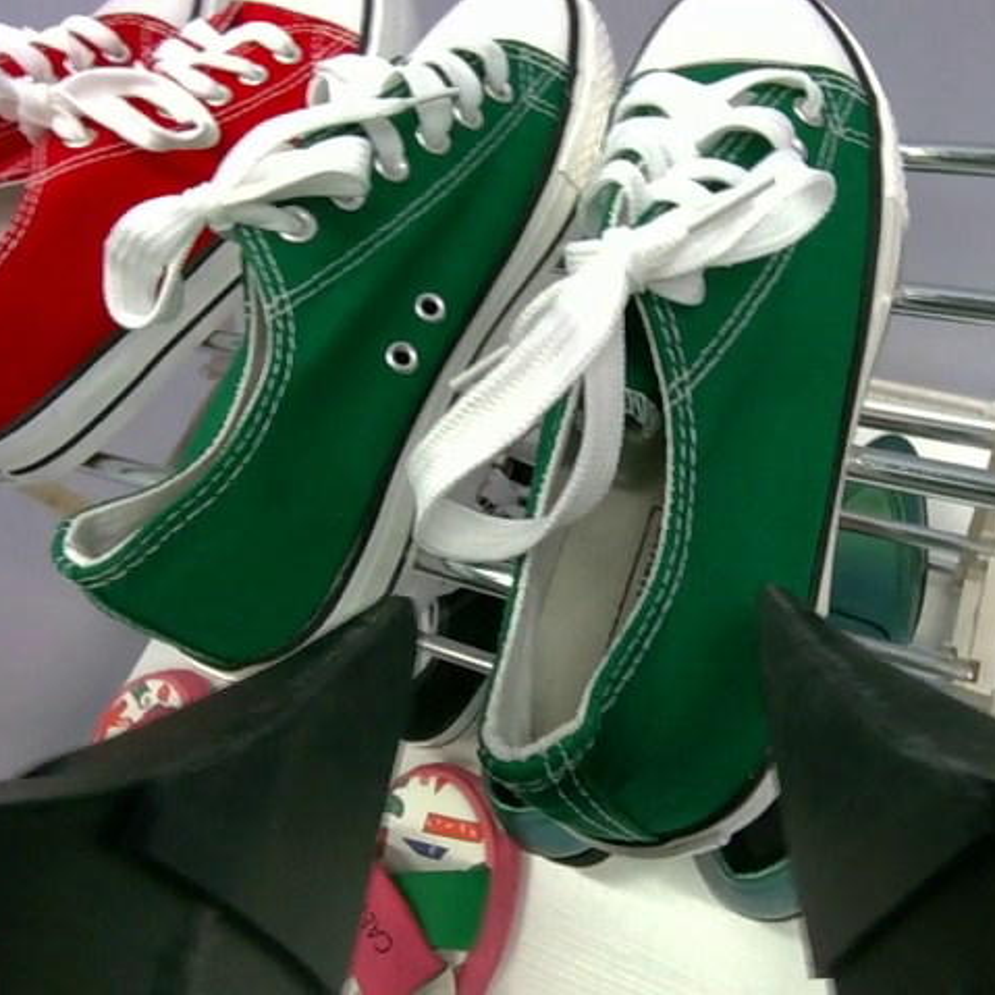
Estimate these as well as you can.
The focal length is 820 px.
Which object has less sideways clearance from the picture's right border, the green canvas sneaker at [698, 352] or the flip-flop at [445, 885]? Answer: the green canvas sneaker
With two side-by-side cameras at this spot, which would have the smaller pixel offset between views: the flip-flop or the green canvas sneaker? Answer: the flip-flop
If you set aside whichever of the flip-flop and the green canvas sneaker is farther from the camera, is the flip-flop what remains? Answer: no
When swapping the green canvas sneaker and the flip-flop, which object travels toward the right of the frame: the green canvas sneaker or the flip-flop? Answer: the flip-flop
